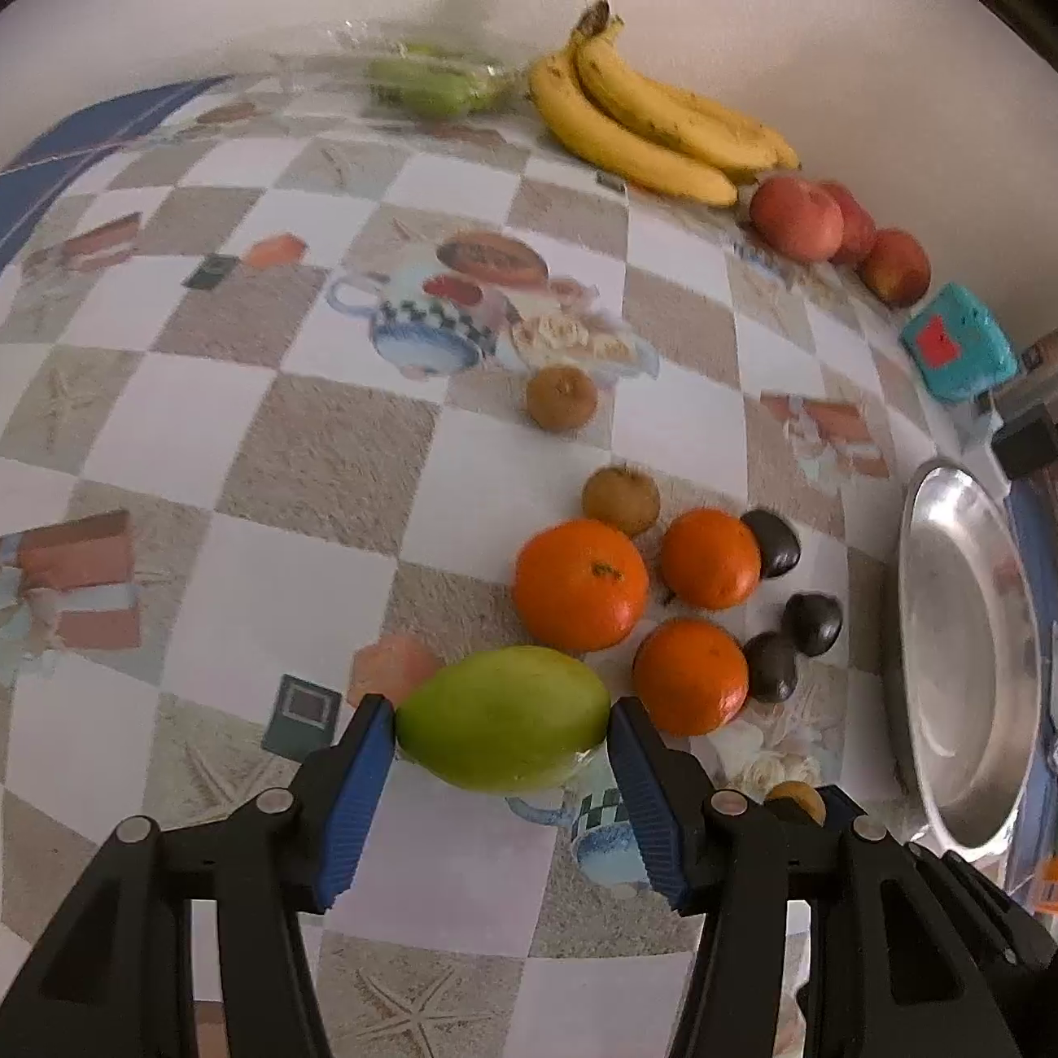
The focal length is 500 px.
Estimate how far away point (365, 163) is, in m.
0.210
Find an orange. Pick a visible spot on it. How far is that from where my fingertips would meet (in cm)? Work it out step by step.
Where the fingertips would meet: pixel (494, 703), depth: about 13.1 cm
Orange: pixel (579, 574), depth: about 13.5 cm
Forward = object depth - fingertip depth = 13.5 - 13.1 = 0.4 cm
Right of the fingertips: about 2.3 cm
Down from the fingertips: about -3.4 cm
Distance = sqrt(forward^2 + right^2 + down^2) = sqrt(0.4^2 + 2.3^2 + (-3.4)^2) = 4.1 cm
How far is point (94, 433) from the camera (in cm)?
14.6
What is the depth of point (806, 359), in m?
0.234
